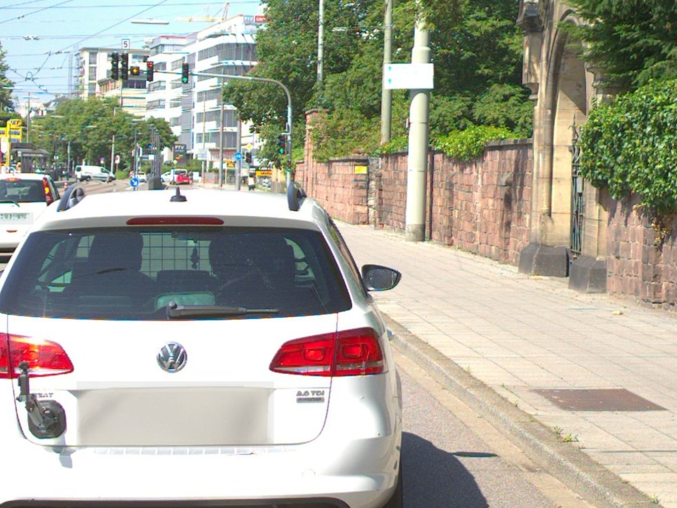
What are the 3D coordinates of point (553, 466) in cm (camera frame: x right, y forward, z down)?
(112, 1091, 110)

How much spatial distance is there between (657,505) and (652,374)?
548 centimetres

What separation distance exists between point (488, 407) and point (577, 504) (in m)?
3.60

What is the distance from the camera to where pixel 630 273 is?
80.7 ft

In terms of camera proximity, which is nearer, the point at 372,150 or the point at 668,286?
the point at 668,286

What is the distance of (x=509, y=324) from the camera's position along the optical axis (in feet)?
62.0

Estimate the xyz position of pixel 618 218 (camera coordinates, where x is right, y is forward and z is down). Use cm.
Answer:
(336, 2508, -42)

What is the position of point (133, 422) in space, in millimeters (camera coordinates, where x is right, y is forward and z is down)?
(-696, 7143, 567)

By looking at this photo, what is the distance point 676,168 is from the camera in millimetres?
21006

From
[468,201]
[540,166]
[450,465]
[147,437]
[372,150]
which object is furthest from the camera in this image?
[372,150]

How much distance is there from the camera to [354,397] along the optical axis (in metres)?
7.11

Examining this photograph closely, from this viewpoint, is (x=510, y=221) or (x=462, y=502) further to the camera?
(x=510, y=221)

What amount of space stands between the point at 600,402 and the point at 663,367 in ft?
7.48

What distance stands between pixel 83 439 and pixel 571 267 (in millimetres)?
20122

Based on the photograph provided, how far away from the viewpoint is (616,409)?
495 inches

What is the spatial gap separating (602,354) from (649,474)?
673cm

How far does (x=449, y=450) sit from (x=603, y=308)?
11023 millimetres

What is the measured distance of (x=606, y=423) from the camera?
12029 millimetres

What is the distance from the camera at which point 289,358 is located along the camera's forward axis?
7.43 metres

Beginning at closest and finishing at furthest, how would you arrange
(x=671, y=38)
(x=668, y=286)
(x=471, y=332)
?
(x=471, y=332)
(x=668, y=286)
(x=671, y=38)

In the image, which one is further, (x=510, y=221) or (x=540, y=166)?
(x=510, y=221)

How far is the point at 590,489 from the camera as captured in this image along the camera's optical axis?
992 centimetres

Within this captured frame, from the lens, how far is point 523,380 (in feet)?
48.2
